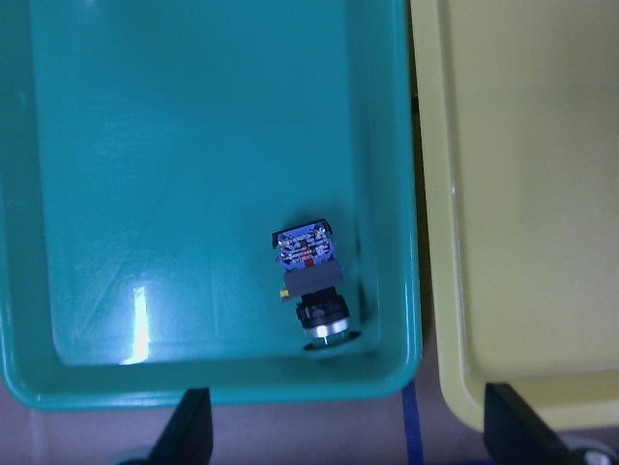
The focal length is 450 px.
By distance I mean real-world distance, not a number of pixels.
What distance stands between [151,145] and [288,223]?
0.098 metres

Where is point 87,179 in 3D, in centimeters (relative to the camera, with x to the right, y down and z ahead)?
(-14.0, -3.3, 28.1)

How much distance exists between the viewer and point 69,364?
0.286 meters

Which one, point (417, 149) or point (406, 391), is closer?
point (417, 149)

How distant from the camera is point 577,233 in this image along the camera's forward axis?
0.915 ft

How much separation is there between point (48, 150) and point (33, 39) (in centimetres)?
6.9

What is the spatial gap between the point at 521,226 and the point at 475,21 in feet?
0.420

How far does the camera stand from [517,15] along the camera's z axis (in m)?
0.273

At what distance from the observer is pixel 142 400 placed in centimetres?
26.3

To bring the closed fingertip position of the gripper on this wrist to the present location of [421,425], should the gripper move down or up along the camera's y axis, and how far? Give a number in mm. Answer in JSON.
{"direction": "down", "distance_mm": 66}

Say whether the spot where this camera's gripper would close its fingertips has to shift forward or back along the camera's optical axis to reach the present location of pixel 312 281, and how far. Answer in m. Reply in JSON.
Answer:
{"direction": "forward", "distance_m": 0.091}

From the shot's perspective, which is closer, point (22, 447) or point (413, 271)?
point (413, 271)

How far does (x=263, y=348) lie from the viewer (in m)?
0.285

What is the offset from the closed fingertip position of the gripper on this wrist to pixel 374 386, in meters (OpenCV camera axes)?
(0.025, 0.032, 0.102)

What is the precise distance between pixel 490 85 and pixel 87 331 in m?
0.295

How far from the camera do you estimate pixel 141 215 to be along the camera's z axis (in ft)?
0.924

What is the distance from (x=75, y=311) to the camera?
0.285 meters

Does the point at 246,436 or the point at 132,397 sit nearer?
the point at 132,397

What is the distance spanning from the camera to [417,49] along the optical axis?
24.7cm

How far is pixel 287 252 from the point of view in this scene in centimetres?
25.2

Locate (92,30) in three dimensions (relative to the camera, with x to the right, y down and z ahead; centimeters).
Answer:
(-13.5, -12.4, 27.6)

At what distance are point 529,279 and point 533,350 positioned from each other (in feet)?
0.148

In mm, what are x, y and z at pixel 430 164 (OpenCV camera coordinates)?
(66, -38, 250)

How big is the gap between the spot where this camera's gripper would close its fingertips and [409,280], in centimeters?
11.1

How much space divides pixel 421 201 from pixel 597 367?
0.511 feet
